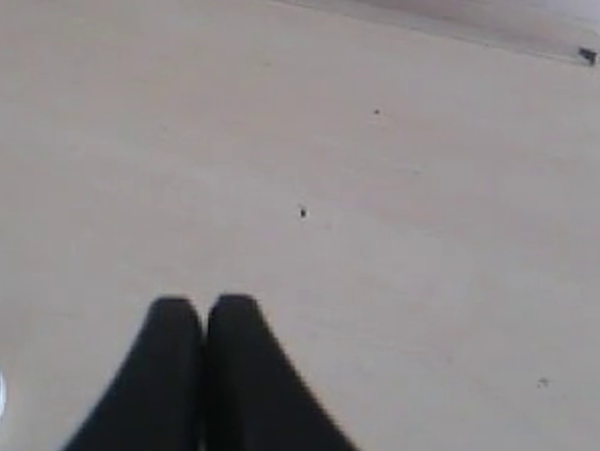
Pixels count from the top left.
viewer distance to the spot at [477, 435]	291 mm
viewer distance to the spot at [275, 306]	321 mm
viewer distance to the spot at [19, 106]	385 mm
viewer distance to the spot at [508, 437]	290 mm
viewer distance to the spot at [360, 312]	317 mm
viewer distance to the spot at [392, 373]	304 mm
